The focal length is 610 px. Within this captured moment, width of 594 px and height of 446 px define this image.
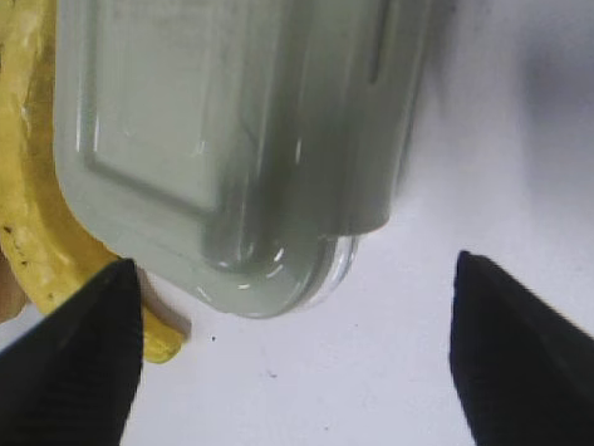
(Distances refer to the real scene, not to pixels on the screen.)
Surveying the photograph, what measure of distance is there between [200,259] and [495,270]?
6.9 centimetres

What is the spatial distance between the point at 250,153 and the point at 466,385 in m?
0.061

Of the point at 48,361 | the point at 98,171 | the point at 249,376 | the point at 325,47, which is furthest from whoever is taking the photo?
the point at 249,376

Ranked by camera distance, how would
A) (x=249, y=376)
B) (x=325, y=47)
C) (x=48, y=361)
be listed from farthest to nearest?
(x=249, y=376) > (x=325, y=47) > (x=48, y=361)

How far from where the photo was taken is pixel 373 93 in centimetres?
12.4

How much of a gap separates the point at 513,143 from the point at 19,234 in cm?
18.9

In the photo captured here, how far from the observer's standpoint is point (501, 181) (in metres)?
0.159

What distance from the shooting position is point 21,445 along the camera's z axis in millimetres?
72

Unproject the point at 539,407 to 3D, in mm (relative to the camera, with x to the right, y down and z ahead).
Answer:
(32, 24, 84)

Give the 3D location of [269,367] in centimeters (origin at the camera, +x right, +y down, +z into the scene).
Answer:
(-1.0, 5.1, 22.7)

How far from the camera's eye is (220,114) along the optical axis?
13.3 centimetres

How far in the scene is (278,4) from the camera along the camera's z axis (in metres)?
0.118

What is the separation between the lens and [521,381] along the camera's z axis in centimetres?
9.0

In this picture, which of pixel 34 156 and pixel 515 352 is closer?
pixel 515 352

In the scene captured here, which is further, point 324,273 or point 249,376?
point 249,376

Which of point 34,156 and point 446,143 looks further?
point 34,156

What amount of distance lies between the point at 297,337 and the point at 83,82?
4.29 inches

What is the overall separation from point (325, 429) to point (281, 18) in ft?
0.482

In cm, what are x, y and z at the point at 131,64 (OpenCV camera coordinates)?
(-4.1, -3.9, 15.1)

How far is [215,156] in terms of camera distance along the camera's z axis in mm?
137

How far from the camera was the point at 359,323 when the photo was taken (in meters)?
0.198

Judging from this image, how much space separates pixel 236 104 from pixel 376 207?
39mm

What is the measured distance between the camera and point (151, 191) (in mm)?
154
